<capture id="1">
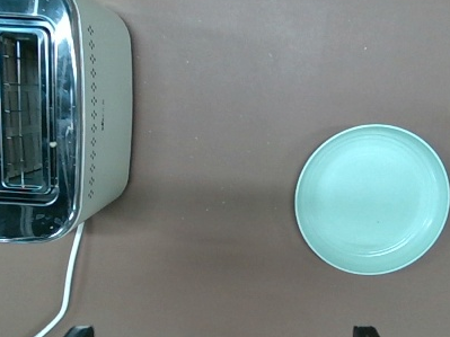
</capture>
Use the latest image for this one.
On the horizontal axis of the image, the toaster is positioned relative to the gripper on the left.
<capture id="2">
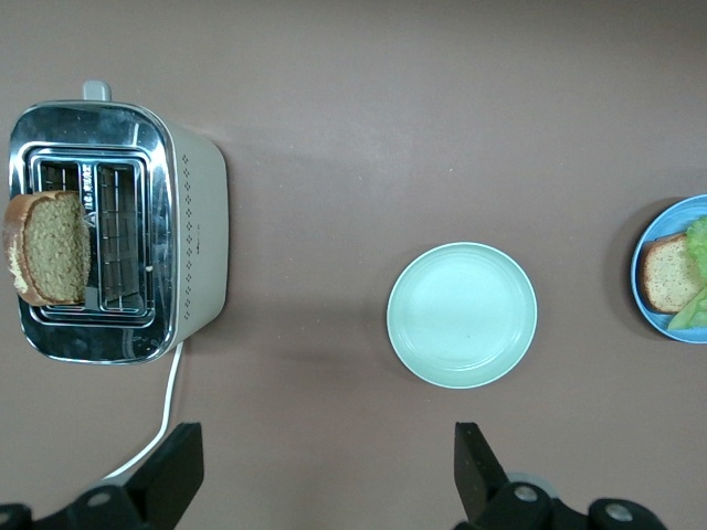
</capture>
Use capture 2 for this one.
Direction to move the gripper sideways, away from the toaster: right.
